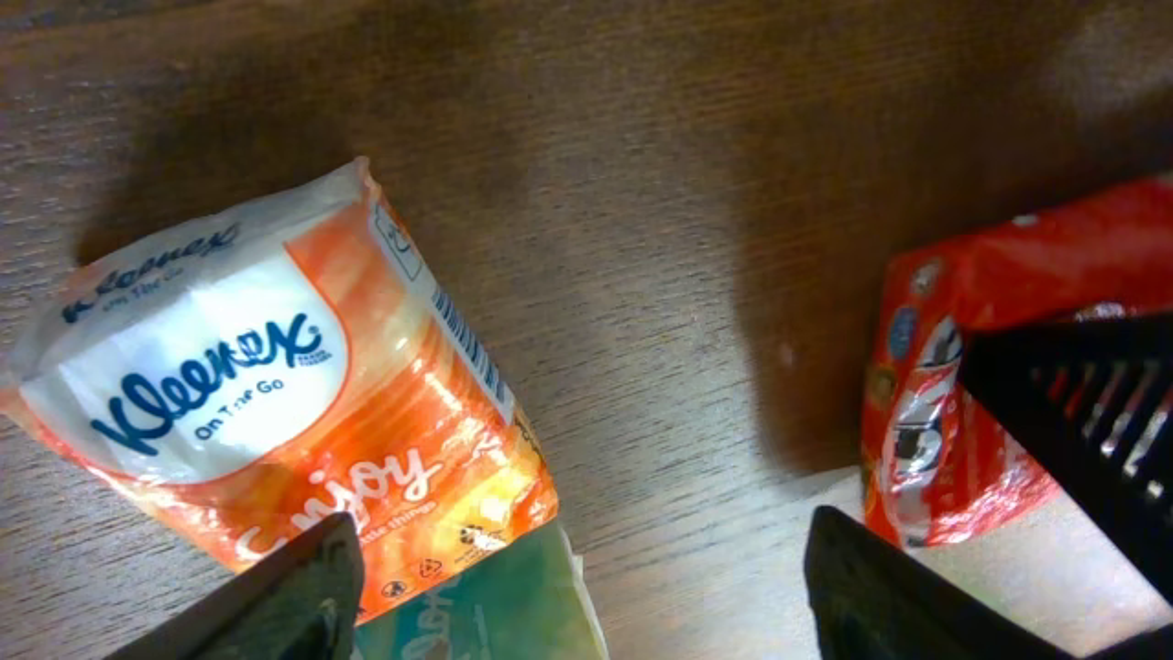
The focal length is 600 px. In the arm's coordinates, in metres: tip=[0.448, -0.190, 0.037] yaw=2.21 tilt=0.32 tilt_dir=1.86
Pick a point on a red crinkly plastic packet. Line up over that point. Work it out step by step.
Red crinkly plastic packet: pixel (1073, 264)
Where the gripper would land: (546, 442)
Gap right in the picture: about 0.125 m
Gap up in the picture: about 0.022 m
Picture right, in the arm's axes = (cos(yaw), sin(yaw)) = (cos(2.21), sin(2.21)) = (-0.597, 0.803)
Picture up, in the arm's axes = (-sin(yaw), cos(yaw)) = (-0.803, -0.597)
Move = gap right * picture right + gap up * picture up = 0.125 * (-0.597, 0.803) + 0.022 * (-0.803, -0.597) = (-0.092, 0.087) m
Target = tip + move = (0.448, -0.190) + (-0.092, 0.087) = (0.356, -0.103) m
Length of the move = sqrt((-0.092)^2 + 0.087^2) = 0.127 m
Lined up before moving (within 0.02 m)? 0.127 >= 0.02, so no
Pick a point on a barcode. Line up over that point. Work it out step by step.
Barcode: pixel (470, 345)
Where the gripper would land: (546, 442)
Gap right in the picture: about -0.012 m
Gap up in the picture: about 0.025 m
Picture right, in the arm's axes = (cos(yaw), sin(yaw)) = (cos(2.21), sin(2.21)) = (-0.597, 0.803)
Picture up, in the arm's axes = (-sin(yaw), cos(yaw)) = (-0.803, -0.597)
Move = gap right * picture right + gap up * picture up = -0.012 * (-0.597, 0.803) + 0.025 * (-0.803, -0.597) = (-0.013, -0.025) m
Target = tip + move = (0.448, -0.190) + (-0.013, -0.025) = (0.435, -0.215) m
Length of the move = sqrt((-0.013)^2 + (-0.025)^2) = 0.028 m
Lined up before moving (within 0.02 m)? 0.028 >= 0.02, so no
